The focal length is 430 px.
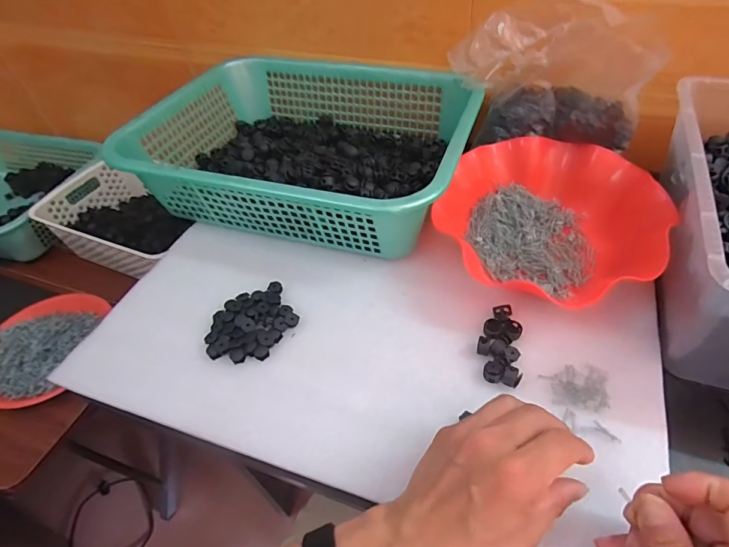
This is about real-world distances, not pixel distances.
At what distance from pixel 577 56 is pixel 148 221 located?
0.720 meters

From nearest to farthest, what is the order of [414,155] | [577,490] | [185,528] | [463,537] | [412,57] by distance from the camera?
1. [463,537]
2. [577,490]
3. [414,155]
4. [412,57]
5. [185,528]

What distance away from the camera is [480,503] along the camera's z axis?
233 mm

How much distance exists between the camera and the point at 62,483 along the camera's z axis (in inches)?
42.08

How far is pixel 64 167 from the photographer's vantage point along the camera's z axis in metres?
1.027

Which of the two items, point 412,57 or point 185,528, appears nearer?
point 412,57

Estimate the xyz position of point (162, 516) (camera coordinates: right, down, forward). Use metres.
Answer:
(-0.452, 0.548, 1.004)

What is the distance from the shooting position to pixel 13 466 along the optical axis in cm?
59.4

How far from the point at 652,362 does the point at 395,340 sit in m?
0.225

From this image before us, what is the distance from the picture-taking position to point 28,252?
0.861 metres

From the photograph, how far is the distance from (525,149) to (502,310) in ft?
0.678

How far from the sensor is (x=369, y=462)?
337 millimetres

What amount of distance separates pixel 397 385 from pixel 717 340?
24.8cm

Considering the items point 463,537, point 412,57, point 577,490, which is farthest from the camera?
point 412,57

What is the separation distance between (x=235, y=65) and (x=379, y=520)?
619 millimetres

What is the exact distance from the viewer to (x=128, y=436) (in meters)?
1.079

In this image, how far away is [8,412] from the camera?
634mm

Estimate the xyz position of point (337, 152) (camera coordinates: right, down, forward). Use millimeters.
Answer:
(-34, -163, 579)

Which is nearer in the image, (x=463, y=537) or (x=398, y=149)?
(x=463, y=537)

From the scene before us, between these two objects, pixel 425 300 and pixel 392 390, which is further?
pixel 425 300

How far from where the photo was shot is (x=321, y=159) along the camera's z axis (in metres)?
0.523

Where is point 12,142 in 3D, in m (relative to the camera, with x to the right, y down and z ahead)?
(-0.801, -0.300, 1.045)

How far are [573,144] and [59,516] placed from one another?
1.317 m
